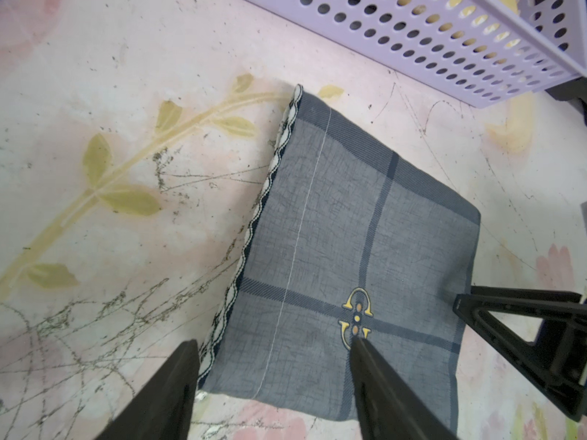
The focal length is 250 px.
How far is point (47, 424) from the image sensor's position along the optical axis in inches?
4.24

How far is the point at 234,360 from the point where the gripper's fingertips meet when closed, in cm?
5.8

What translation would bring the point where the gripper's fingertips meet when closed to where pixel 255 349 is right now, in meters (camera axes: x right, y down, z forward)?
(-0.016, 0.024, 0.050)

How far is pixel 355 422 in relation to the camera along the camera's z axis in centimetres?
18.6

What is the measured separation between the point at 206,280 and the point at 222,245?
0.02 metres

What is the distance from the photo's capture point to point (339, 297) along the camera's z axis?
6.96 inches

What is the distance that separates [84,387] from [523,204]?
0.45 meters

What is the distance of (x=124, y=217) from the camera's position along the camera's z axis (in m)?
0.13

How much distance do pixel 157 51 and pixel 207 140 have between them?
5.8cm

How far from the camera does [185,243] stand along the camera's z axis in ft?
0.46

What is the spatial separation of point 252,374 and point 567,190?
50.5 cm

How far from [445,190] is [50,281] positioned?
0.954ft

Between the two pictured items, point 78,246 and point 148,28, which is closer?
point 78,246

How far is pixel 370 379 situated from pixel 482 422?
0.878 feet

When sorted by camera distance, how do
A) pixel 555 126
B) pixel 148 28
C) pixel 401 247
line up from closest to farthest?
pixel 148 28 → pixel 401 247 → pixel 555 126

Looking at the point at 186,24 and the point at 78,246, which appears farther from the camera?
the point at 186,24

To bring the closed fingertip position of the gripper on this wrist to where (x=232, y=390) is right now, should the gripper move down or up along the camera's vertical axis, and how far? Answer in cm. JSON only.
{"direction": "down", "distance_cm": 4.2}

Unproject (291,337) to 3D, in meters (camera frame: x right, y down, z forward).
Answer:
(-0.002, 0.069, 0.158)

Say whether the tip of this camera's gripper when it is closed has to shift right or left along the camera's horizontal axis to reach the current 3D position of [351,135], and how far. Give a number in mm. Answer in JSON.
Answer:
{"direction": "right", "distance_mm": 50}

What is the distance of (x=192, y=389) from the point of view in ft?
0.29

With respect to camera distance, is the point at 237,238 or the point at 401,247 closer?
the point at 237,238

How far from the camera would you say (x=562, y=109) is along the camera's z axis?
416 millimetres

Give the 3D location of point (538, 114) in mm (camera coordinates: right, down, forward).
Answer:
(345, -140, 375)

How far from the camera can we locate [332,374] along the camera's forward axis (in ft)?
0.56

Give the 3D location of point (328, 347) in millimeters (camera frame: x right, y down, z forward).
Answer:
(22, 79, 169)

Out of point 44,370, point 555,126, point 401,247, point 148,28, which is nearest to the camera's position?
point 44,370

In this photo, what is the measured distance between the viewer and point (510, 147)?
0.33 m
